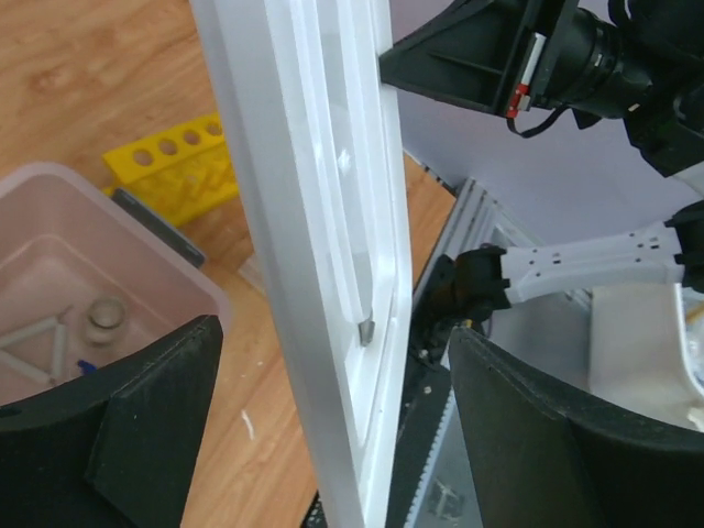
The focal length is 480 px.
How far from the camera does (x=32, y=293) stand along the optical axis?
18.23 inches

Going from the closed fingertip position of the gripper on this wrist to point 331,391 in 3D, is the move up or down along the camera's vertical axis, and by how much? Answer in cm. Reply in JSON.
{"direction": "down", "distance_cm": 2.5}

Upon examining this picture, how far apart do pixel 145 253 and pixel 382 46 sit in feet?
0.870

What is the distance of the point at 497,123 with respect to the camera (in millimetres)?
840

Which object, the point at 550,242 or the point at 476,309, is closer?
the point at 476,309

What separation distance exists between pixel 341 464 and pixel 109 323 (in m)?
0.390

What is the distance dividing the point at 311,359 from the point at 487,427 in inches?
2.77

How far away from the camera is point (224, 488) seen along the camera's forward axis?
0.492 m

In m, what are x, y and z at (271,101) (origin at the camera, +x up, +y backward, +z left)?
(0.045, -0.131, 0.023)

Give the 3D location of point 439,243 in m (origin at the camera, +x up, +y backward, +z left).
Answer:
(0.034, -0.816, -0.148)

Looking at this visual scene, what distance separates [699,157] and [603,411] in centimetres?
38.2

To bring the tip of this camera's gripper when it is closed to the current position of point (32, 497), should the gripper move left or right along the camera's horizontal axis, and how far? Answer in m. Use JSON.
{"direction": "left", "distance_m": 0.034}

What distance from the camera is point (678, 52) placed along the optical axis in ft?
0.999

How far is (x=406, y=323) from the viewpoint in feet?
1.073

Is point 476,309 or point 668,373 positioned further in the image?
point 668,373

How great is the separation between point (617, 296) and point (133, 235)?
2.890 feet

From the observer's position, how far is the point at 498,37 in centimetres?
29.2

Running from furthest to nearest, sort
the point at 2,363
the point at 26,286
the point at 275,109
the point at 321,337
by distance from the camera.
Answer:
the point at 26,286, the point at 2,363, the point at 321,337, the point at 275,109

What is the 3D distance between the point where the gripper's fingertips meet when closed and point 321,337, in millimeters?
9

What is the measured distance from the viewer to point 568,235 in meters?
0.944

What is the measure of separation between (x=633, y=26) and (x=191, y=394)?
1.130 ft

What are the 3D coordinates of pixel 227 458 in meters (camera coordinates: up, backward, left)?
(-0.211, -0.506, 0.136)

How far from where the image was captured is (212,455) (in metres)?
0.499

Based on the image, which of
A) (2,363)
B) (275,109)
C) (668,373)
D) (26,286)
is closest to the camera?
(275,109)

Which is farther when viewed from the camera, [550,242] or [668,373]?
[550,242]

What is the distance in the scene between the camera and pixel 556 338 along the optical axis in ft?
2.904

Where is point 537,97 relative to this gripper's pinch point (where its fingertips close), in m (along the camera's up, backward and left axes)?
(0.124, -0.151, -0.122)
